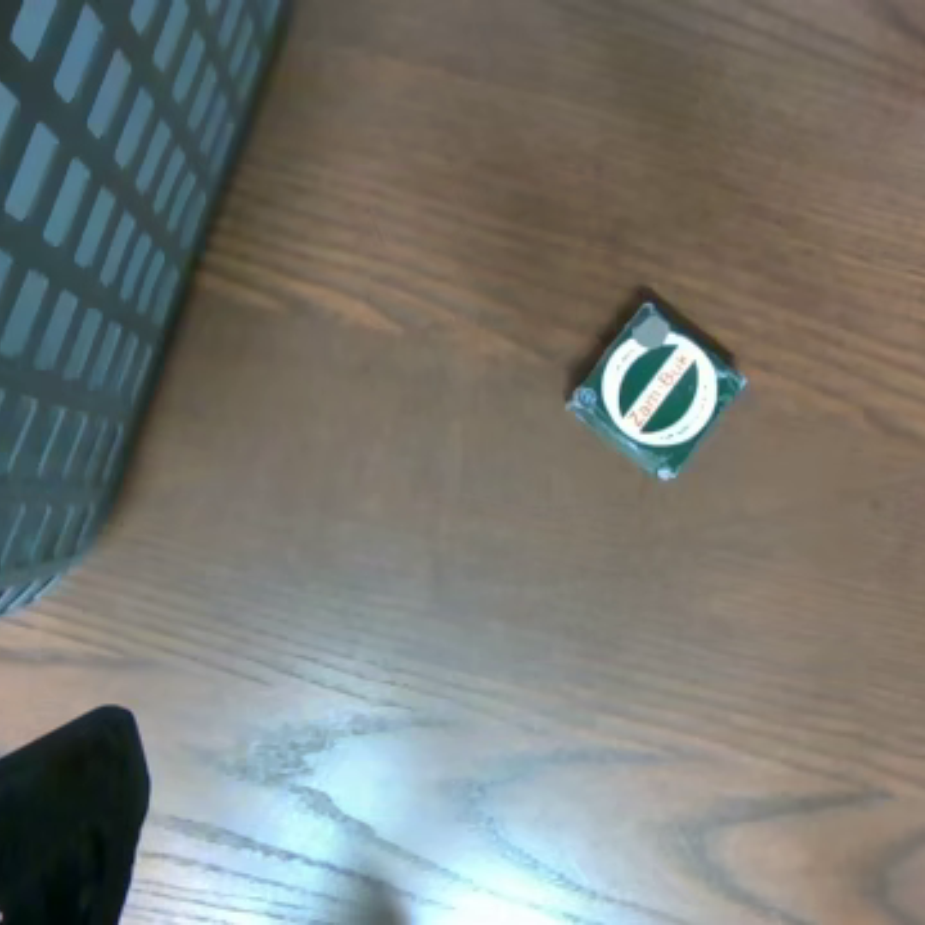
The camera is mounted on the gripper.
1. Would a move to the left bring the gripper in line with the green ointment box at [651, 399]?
no
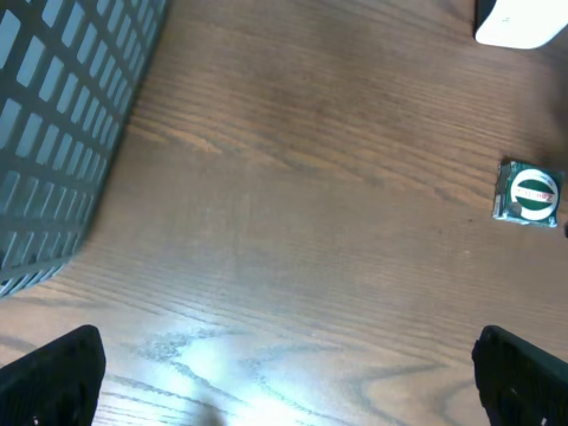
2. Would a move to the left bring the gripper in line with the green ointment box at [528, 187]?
no
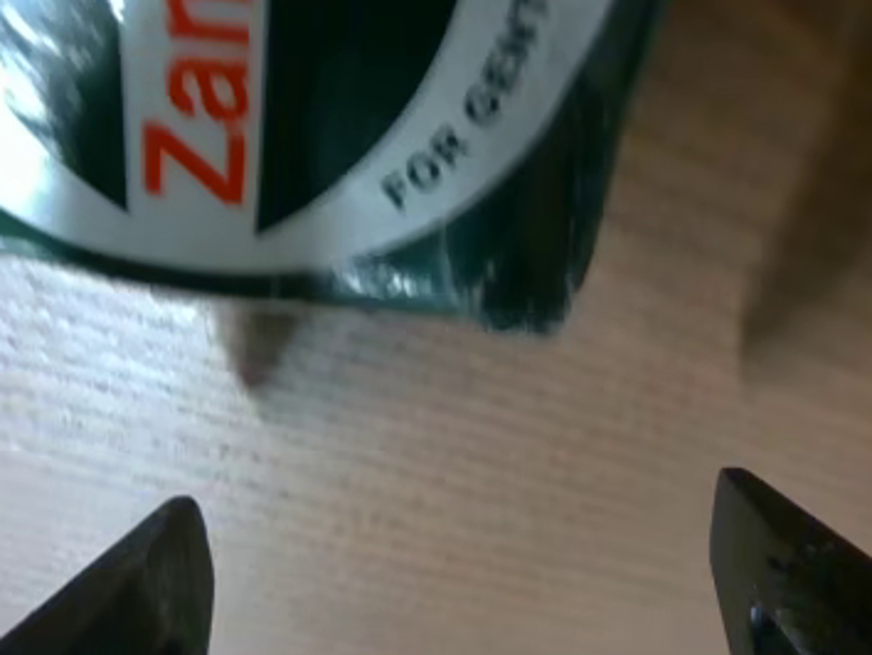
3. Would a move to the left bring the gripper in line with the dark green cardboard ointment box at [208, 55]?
yes
